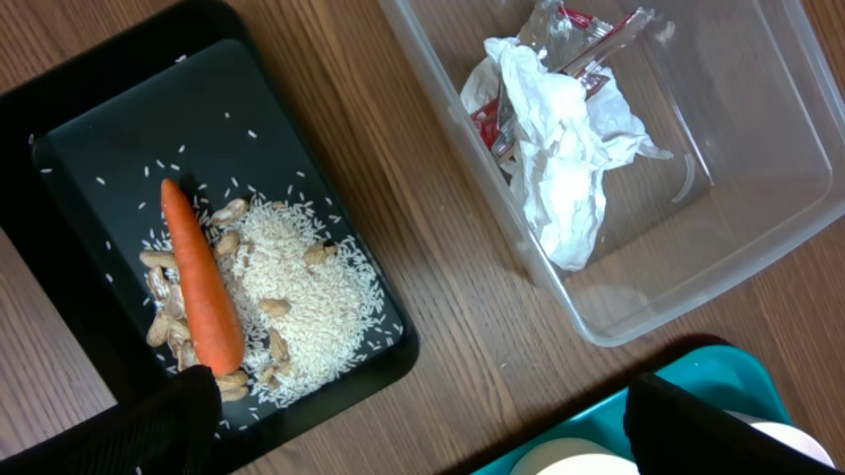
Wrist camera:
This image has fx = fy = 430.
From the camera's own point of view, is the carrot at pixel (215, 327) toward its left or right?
left
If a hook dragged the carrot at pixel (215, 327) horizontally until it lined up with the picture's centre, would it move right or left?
right
